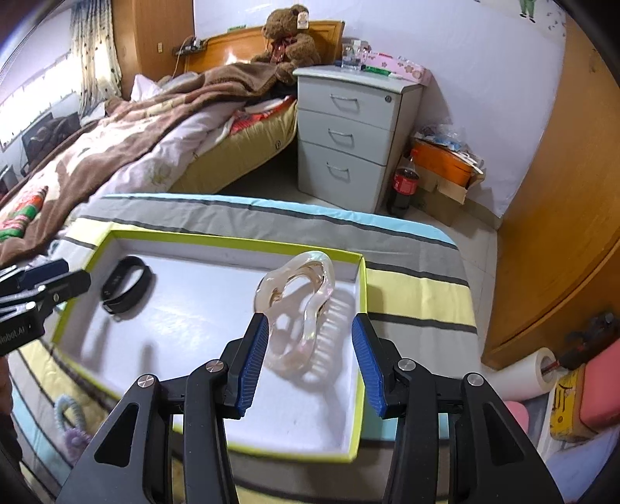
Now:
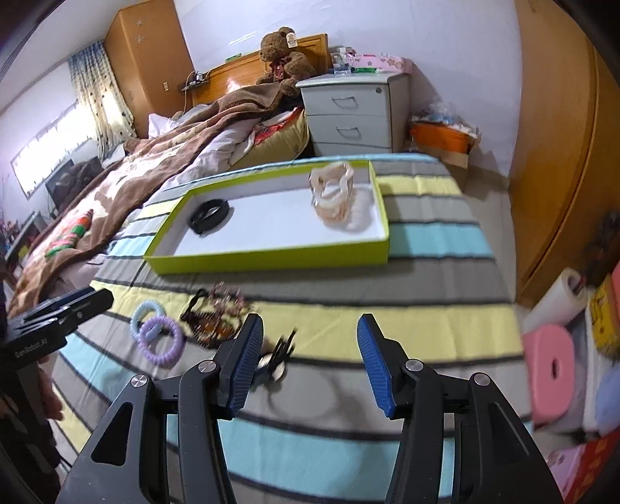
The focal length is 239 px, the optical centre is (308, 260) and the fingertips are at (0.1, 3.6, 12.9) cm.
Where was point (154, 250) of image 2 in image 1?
[62, 334]
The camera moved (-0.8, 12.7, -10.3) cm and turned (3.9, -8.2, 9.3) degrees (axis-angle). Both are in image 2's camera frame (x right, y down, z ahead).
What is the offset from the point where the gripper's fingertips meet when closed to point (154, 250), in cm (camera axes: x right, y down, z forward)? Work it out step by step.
Match in image 1: (62, 334)
Lens distortion: too large to triangulate
Depth: about 26.2 cm
Right of the camera: about -19.8 cm
Down from the camera: about -1.3 cm
From the fingertips = (right, down, depth) - fingertips = (-19.8, -1.3, 26.2) - (0.1, 3.6, 12.9) = (-19.9, -4.9, 13.3) cm
Would closing now pinch that exact spot? no
